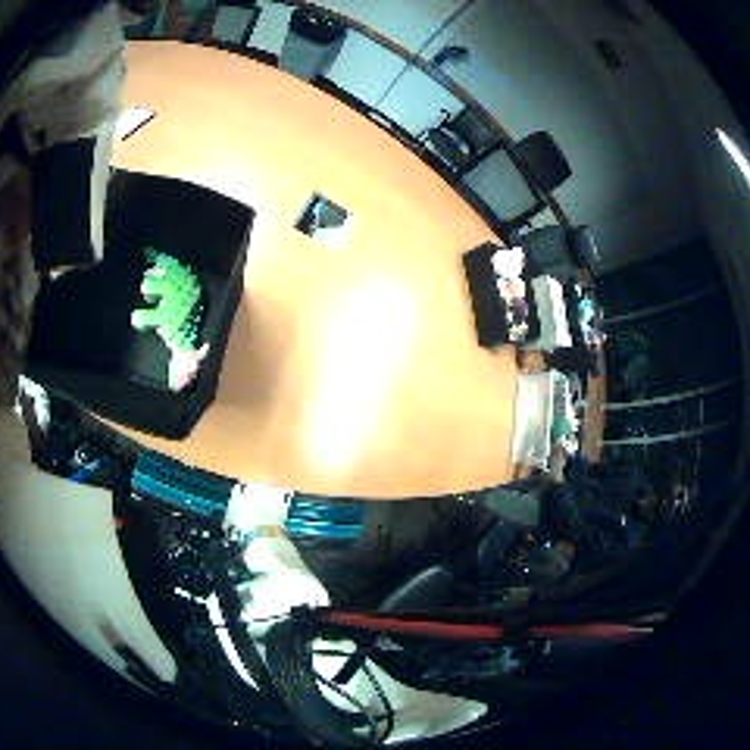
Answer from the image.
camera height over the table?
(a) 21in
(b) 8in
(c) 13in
a
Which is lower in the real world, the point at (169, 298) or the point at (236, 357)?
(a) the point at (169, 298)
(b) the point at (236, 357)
b
